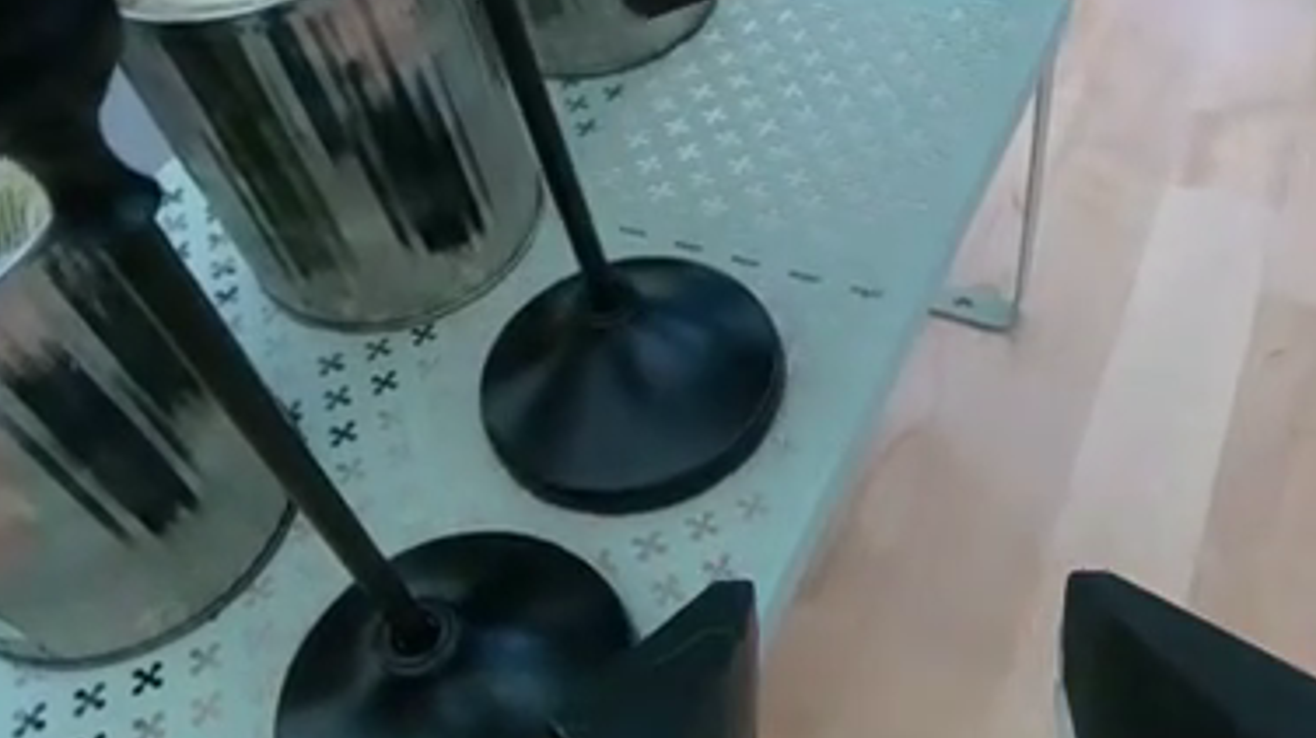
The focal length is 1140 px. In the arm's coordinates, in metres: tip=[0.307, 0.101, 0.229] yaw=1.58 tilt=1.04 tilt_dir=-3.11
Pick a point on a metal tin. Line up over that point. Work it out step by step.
Metal tin: at (12, 456)
Going straight down, the gripper lands: below the picture
Error right in the picture: about -0.140 m
Error up in the picture: about 0.058 m
Picture right, in the arm's axes = (cos(yaw), sin(yaw)) = (cos(1.58), sin(1.58)) = (-0.009, 1.000)
Picture up, in the arm's axes = (-sin(yaw), cos(yaw)) = (-1.000, -0.009)
Move = error right * picture right + error up * picture up = -0.140 * (-0.009, 1.000) + 0.058 * (-1.000, -0.009) = (-0.057, -0.141) m
Goal = tip + move = (0.307, 0.101) + (-0.057, -0.141) = (0.250, -0.040) m
Length of the move = sqrt((-0.057)^2 + (-0.141)^2) = 0.152 m
Lined up before moving (within 0.02 m)? 0.152 >= 0.02, so no
